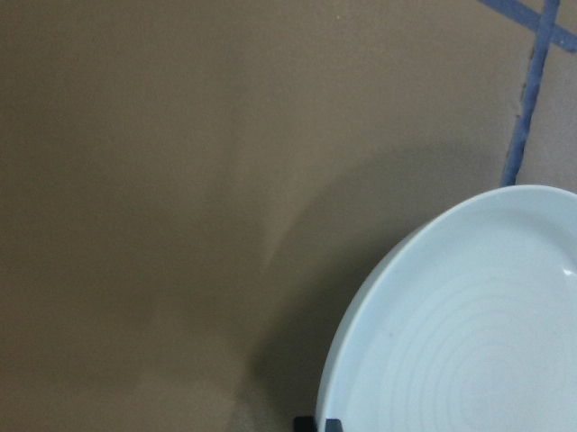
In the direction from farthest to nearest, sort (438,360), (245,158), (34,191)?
(438,360)
(245,158)
(34,191)

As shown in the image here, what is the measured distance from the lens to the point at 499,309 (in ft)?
0.634

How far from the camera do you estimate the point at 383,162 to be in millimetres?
182

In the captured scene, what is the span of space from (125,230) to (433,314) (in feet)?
0.422

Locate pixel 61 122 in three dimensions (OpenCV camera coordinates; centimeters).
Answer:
(-7.6, -3.2, 14.0)

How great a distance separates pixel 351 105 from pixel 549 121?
0.114 m

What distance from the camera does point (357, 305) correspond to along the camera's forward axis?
0.152 m

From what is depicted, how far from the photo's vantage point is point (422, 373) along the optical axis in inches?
7.13

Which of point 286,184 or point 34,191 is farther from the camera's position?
point 286,184

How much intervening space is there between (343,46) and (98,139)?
102 millimetres

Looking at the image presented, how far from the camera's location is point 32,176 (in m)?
0.138

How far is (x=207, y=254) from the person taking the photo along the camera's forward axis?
0.159 m

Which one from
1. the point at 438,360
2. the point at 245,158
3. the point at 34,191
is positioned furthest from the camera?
the point at 438,360

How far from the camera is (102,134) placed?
0.473ft

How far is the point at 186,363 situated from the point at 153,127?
3.49 inches

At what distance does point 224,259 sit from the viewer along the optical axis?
0.530 ft

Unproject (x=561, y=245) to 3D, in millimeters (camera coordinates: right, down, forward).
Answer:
(128, 13, 196)

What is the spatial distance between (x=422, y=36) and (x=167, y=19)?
108mm

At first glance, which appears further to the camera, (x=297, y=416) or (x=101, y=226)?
(x=297, y=416)

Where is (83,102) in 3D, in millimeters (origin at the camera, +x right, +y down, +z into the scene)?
(-69, -39, 142)

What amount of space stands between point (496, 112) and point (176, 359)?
18.1 centimetres

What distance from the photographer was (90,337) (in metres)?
0.147
